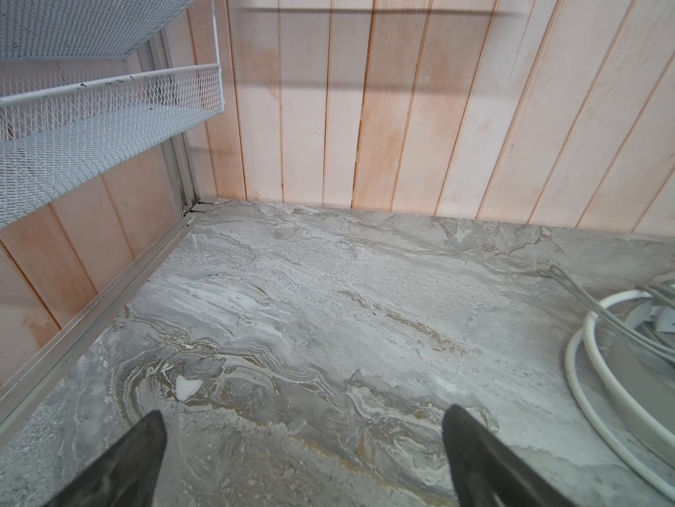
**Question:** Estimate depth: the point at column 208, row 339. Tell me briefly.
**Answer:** The point at column 208, row 339 sits about 24.0 cm away.

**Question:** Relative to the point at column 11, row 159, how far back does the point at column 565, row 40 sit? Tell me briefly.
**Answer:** By about 25.7 cm.

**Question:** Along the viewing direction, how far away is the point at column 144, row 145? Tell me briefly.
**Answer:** 21.0 cm from the camera.

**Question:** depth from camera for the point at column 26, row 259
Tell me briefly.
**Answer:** That's 24.2 cm.

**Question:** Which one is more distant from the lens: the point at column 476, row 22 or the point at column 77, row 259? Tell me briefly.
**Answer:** the point at column 476, row 22

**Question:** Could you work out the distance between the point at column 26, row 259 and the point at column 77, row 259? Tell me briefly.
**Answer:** approx 5.2 cm

